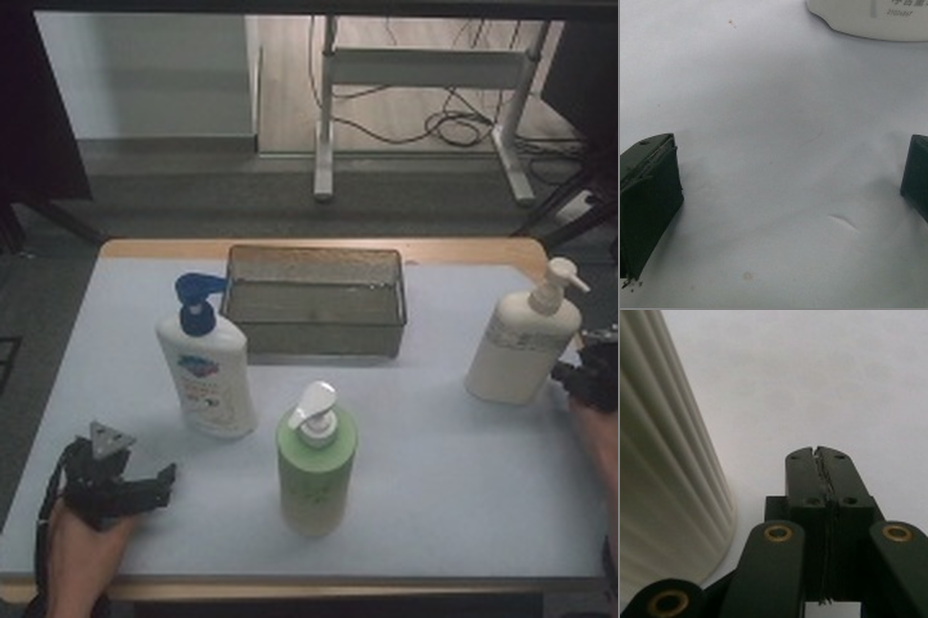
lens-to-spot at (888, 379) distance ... 151 mm
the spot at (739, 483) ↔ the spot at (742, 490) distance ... 3 mm
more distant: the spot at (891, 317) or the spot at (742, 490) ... the spot at (891, 317)
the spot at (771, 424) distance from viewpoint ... 143 mm
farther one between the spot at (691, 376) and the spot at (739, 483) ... the spot at (691, 376)
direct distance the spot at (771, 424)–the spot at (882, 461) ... 46 mm
